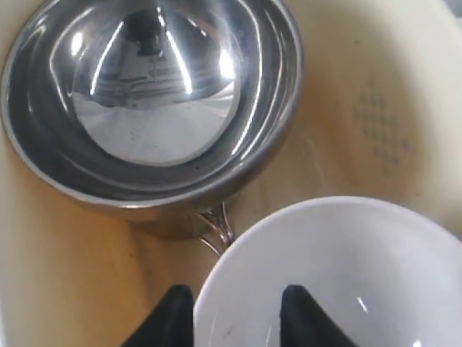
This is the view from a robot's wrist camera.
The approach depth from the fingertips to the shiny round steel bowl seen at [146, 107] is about 9.7 centimetres.
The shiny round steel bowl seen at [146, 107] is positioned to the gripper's left.
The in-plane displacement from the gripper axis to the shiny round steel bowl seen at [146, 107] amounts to 3.9 centimetres left and 4.0 centimetres up.
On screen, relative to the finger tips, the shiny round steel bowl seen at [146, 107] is higher.
